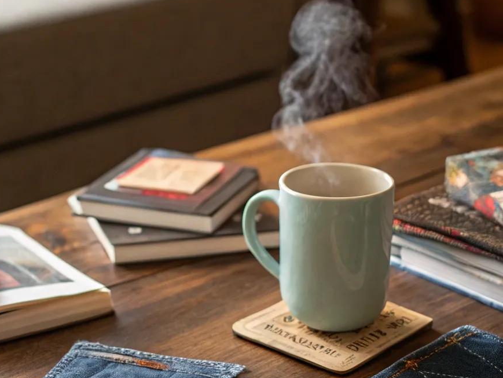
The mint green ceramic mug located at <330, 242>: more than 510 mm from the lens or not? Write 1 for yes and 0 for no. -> 1
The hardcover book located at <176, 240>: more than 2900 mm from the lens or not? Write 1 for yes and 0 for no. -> 0
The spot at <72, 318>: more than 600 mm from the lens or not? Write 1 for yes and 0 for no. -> 1
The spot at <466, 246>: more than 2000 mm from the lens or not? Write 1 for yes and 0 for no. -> 0
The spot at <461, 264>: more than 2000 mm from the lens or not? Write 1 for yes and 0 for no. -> 0
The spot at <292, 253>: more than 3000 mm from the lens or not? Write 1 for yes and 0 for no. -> 0
